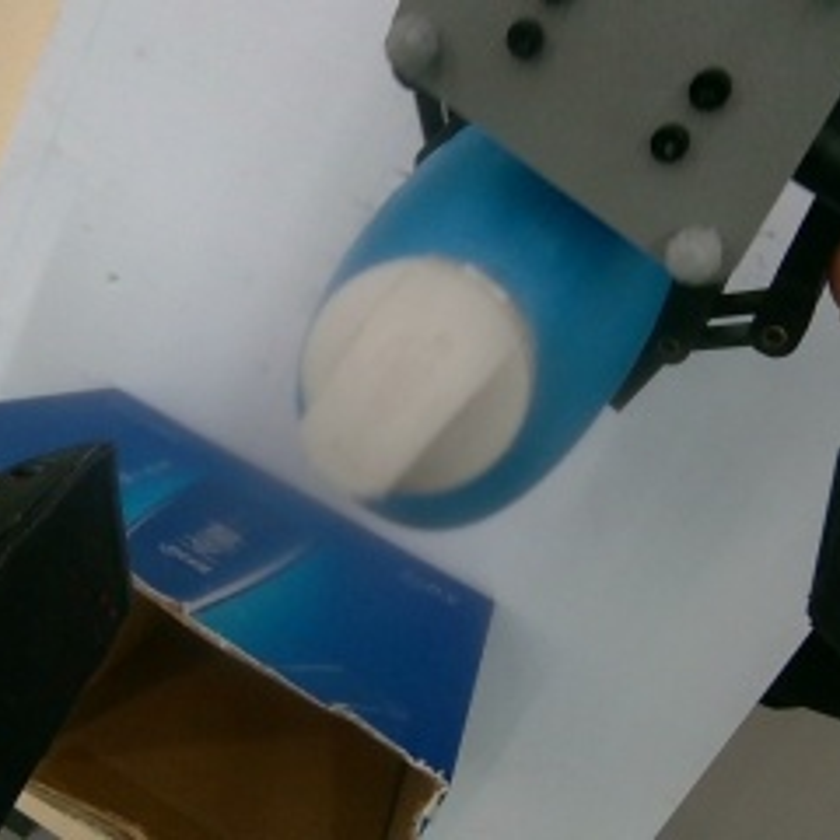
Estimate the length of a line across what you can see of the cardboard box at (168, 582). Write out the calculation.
Real size ≈ 17.4 cm
Edges: (48, 798), (236, 462)
Size in pixels = √((236 - 48)² + (798 - 462)²) = 385 px
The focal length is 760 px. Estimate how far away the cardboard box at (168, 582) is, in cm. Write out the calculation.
Depth = focal length × real size / size in pixels = 760 × 17.4 / 385 = 34.3 cm
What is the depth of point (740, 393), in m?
0.37
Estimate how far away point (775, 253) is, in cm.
35.7
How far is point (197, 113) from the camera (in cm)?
40.5
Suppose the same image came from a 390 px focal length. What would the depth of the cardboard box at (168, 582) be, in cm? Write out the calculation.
Depth = focal length × real size / size in pixels = 390 × 17.4 / 385 = 17.6 cm
